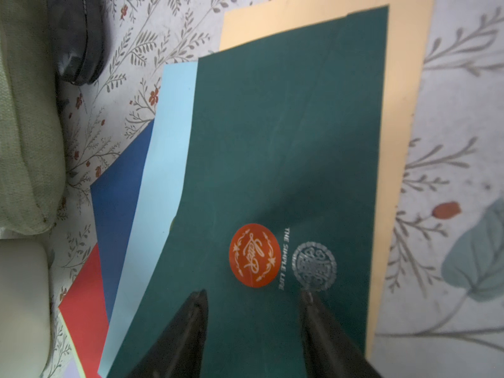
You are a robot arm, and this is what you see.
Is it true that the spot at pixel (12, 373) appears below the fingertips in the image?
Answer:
yes
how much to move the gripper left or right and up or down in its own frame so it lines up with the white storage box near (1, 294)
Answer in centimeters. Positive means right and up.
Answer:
[-25.1, -9.7]
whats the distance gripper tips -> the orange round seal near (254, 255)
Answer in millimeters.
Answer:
24
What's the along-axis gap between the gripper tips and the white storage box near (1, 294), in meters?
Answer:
0.078
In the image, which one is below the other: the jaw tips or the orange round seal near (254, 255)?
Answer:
the jaw tips
